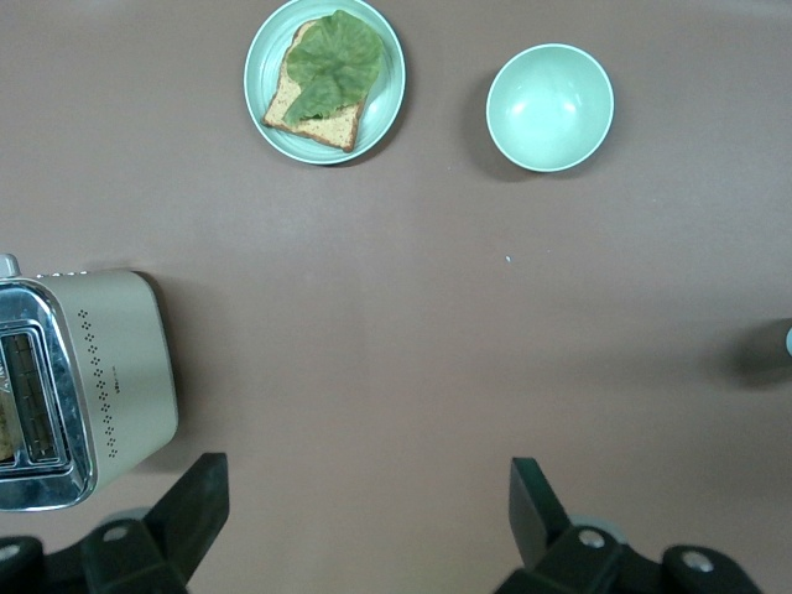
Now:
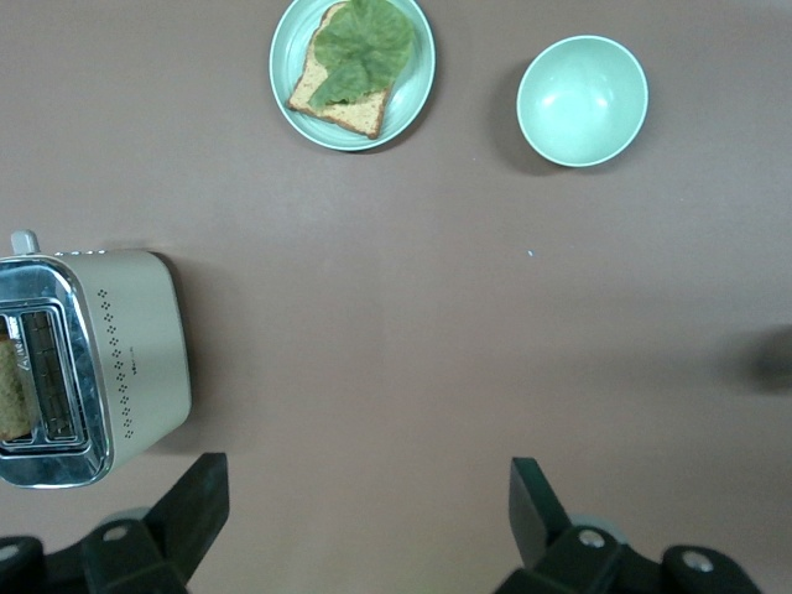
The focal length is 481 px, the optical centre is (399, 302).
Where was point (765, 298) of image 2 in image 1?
[741, 295]
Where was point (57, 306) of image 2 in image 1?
[37, 327]
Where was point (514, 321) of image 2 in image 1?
[495, 326]
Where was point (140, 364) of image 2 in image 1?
[123, 382]
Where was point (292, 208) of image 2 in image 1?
[272, 223]
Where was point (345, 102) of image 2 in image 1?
[319, 117]
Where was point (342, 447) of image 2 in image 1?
[330, 459]
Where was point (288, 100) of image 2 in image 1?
[264, 117]
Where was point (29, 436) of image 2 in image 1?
[11, 459]
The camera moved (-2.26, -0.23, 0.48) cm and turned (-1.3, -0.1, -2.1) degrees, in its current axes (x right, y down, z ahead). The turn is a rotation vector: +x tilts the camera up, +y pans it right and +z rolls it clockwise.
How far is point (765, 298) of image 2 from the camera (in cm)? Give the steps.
Same point in image 1: (741, 295)
Lens distortion: small
With the camera's turn undone = (741, 295) rotated by (1.3, 0.1, 2.1) degrees = (743, 297)
Disparity in x = 743 - 765 = -22 px
Pixels from centre = 743 - 399 = 344 px
Depth = (focal length * move right - pixels from centre * move ahead) / disparity = (481 * (-2.26) - 344 * 0.48) / (-22) = (-1087.06 - 165.12) / (-22) = -1252.18 / (-22) = 56.9 cm
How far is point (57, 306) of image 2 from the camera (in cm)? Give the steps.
Same point in image 1: (37, 327)
Lens distortion: small
With the camera's turn undone = (37, 327) rotated by (1.3, 0.1, 2.1) degrees = (38, 303)
Disparity in x = 38 - 57 = -19 px
Pixels from centre = 38 - 399 = -361 px
Depth = (focal length * move right - pixels from centre * move ahead) / disparity = (481 * (-2.26) - (-361) * 0.48) / (-19) = (-1087.06 - (-173.28)) / (-19) = -913.78 / (-19) = 48.1 cm
